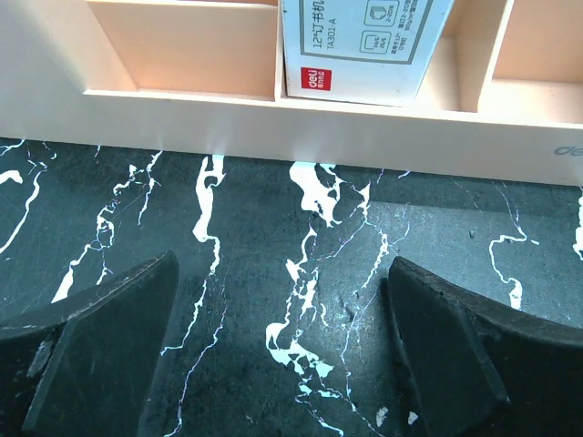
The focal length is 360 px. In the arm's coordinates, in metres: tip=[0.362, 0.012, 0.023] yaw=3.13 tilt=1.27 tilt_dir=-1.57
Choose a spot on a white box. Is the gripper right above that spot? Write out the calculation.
White box: at (360, 45)
Spot straight below the gripper: (281, 272)
Offset right in the picture ≈ 0.030 m
Offset up in the picture ≈ 0.068 m
Picture right, in the arm's axes = (cos(yaw), sin(yaw)) = (cos(3.13), sin(3.13)) = (-1.000, 0.012)
Picture up, in the arm's axes = (-sin(yaw), cos(yaw)) = (-0.012, -1.000)
Move = offset right × picture right + offset up × picture up = 0.030 × (-1.000, 0.012) + 0.068 × (-0.012, -1.000) = (-0.031, -0.068) m
New position = tip + move = (0.362, 0.012) + (-0.031, -0.068) = (0.331, -0.056) m
Length of the move = √((-0.031)² + (-0.068)²) = 0.075 m
Lined up (within 0.02 m)? 0.075 ≥ 0.02, so no
